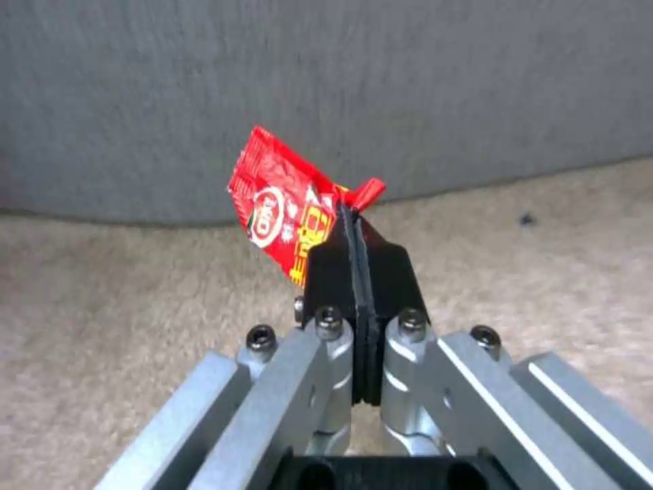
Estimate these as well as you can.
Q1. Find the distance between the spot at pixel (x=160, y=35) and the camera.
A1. 19.0 centimeters

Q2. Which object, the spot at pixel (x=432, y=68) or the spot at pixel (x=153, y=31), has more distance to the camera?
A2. The spot at pixel (x=432, y=68)

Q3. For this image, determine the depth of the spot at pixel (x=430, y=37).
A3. 20.6 centimeters

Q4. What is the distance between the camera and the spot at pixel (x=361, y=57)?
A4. 20.8 centimeters

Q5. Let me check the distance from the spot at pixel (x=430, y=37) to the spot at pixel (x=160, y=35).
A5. 16.2 centimeters

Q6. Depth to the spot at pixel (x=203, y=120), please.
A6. 22.1 centimeters

